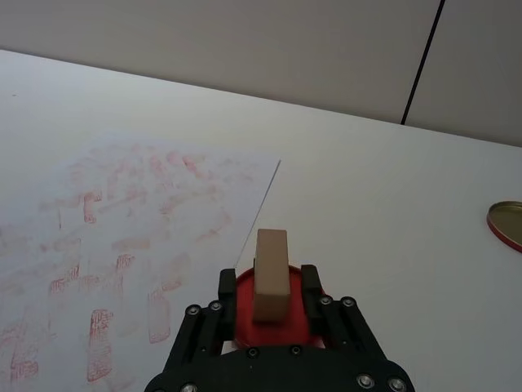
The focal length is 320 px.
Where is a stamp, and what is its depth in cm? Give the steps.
Pixel: (270, 273)
Edges: (271, 322), (272, 230)
Apparent size = √((272 - 271)² + (322 - 230)²) = 92 px
Physical size ≈ 4.8 cm
Distance from the camera = focal length · physical size / apparent size = 320 · 4.8 / 92 = 16.7 cm
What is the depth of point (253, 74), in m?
0.474
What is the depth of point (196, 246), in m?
0.243
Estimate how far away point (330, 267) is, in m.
0.235
